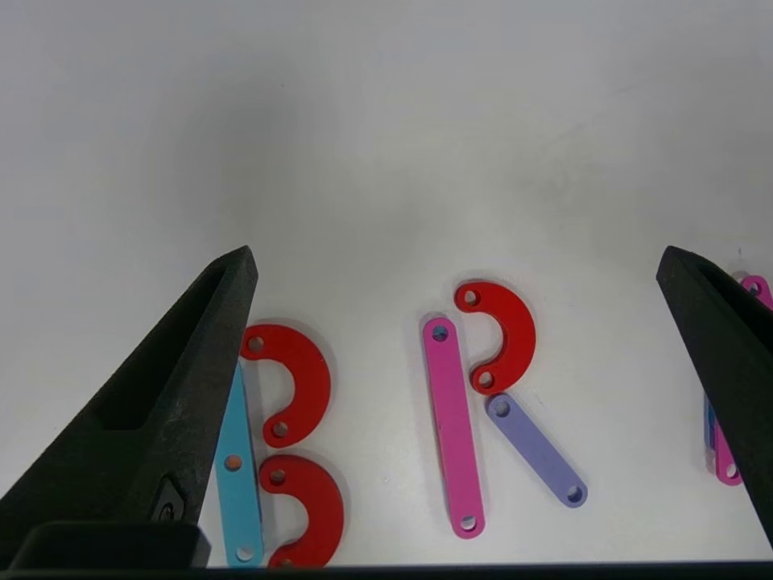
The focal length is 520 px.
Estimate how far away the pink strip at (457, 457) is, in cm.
31.1
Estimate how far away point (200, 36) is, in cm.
30.7
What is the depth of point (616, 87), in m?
0.34
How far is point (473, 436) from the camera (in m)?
0.31
